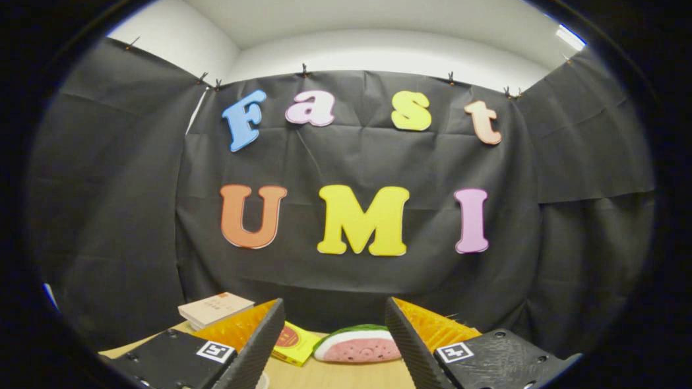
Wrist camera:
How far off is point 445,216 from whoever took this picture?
About 0.781 metres
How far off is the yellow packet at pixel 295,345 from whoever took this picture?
About 0.470 metres
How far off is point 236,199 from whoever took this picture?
About 0.863 metres
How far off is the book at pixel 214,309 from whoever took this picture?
About 0.526 metres
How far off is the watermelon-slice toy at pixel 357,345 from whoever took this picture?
About 0.442 metres
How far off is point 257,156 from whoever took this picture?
About 0.891 metres
